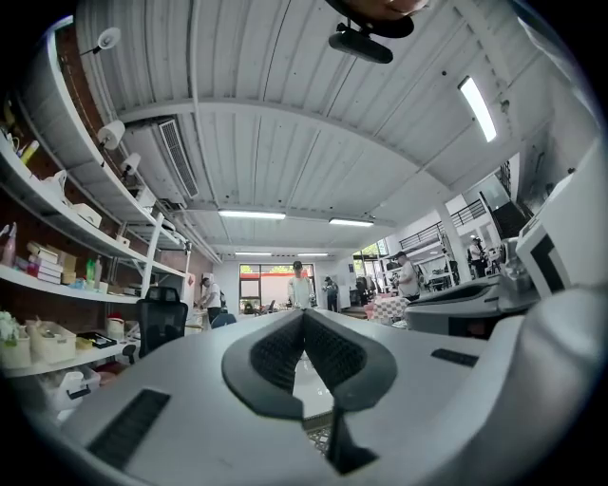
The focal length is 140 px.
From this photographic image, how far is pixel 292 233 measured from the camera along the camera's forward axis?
14.086 ft

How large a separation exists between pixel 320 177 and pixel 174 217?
9.272ft

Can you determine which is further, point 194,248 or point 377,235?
point 377,235

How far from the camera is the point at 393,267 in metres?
3.80

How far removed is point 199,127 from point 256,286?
198.16 inches

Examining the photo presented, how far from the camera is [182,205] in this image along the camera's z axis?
2.15 meters

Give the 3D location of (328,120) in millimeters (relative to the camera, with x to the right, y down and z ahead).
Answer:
(285, -1347, 1294)

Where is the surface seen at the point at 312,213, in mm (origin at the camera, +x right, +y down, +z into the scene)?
(218, -643, 3213)

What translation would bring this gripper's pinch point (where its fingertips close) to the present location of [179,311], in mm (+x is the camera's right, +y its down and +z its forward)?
(-1218, 642, 950)

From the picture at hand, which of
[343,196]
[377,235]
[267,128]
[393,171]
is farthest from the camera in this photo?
[377,235]

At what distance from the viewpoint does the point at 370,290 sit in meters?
5.51

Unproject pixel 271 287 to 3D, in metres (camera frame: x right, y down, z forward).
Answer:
(-1.180, 1.741, 5.203)

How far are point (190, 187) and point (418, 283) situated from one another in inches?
167.76

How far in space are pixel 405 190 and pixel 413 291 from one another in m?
2.08

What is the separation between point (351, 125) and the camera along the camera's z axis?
1.45m

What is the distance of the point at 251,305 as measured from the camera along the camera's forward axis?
4.92 meters

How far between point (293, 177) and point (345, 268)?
4.50 m

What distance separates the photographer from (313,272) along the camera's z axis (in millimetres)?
5479

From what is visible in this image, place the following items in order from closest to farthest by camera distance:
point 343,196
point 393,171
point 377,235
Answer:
point 393,171, point 343,196, point 377,235

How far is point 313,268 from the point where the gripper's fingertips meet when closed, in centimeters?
553.3

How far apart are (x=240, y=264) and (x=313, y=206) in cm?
375.5

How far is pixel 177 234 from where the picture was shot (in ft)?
5.75

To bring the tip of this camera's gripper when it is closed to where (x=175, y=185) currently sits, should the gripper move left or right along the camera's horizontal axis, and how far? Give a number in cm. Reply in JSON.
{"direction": "left", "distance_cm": 184.4}

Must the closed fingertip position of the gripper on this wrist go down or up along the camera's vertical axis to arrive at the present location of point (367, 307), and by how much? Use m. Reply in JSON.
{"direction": "down", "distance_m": 1.697}

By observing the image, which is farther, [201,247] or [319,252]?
[319,252]

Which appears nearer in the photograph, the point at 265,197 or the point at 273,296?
the point at 265,197

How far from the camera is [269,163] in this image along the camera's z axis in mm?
1952
